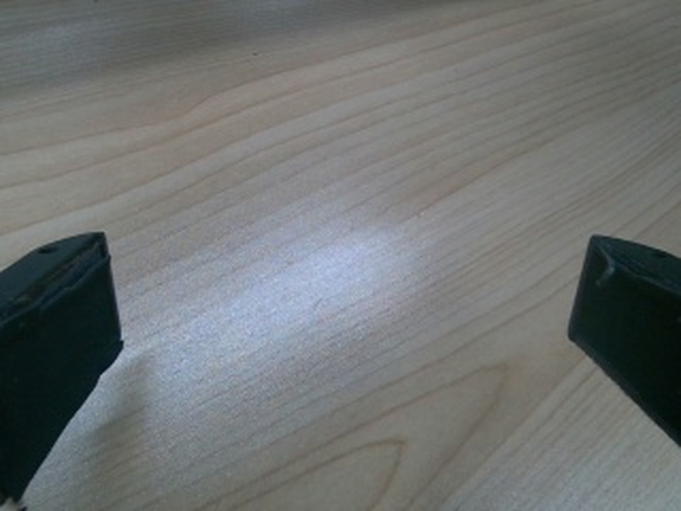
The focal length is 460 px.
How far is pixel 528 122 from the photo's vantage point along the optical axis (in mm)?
196

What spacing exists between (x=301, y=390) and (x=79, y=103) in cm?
11.6

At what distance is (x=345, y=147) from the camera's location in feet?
0.539

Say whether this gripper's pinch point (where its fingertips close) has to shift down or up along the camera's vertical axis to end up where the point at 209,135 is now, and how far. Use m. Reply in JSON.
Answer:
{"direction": "up", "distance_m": 0.042}

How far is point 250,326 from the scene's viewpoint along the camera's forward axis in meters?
0.123

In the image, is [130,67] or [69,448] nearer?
[69,448]

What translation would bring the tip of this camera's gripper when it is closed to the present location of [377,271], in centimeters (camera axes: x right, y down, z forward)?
(0.8, 0.3, 3.0)

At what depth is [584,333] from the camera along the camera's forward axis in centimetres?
8.9

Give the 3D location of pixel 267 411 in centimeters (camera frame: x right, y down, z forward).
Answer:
(-1.8, 3.9, 11.4)

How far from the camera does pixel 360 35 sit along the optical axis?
0.199 meters

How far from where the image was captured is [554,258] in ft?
0.531

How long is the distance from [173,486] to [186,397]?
0.78 inches

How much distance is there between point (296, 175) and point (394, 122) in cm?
4.9

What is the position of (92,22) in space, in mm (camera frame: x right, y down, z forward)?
(-92, -86, 165)

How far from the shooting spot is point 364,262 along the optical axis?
14.2cm

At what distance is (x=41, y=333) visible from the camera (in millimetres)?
65

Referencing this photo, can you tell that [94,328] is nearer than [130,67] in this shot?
Yes

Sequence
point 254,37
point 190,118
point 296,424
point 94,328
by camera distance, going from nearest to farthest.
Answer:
1. point 94,328
2. point 296,424
3. point 190,118
4. point 254,37

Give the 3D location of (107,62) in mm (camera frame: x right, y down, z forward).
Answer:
(-82, -68, 157)

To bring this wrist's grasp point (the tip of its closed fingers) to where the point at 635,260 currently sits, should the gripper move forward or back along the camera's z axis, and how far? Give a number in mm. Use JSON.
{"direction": "back", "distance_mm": 34}

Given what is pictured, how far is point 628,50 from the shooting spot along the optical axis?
0.248 meters

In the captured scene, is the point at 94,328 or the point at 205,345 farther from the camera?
the point at 205,345

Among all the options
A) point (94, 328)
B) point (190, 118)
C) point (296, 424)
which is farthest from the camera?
point (190, 118)

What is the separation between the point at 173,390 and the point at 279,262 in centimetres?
4.6

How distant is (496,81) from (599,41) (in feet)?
0.274

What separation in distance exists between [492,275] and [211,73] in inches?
4.80

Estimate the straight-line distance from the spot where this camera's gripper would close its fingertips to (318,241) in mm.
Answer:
32
